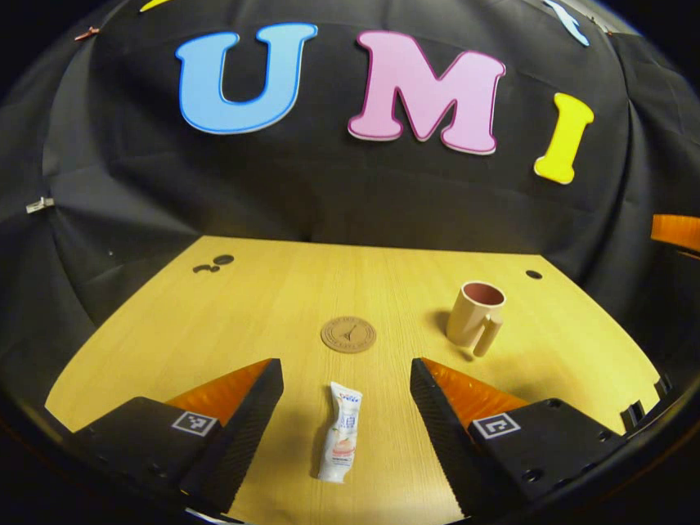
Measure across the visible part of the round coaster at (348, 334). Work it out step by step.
Actual size ≈ 9.0 cm
Opposite edges: (320, 334), (376, 334)
Size in pixels = 376 - 320 = 56 px
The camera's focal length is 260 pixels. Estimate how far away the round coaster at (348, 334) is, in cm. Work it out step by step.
Distance from the camera = focal length · actual size / size in pixels = 260 · 9.0 / 56 = 41.8 cm
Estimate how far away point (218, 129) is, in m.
0.460
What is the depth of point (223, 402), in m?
0.087
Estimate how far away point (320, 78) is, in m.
0.426
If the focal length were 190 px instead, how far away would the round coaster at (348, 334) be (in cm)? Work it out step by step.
Distance from the camera = focal length · actual size / size in pixels = 190 · 9.0 / 56 = 30.5 cm
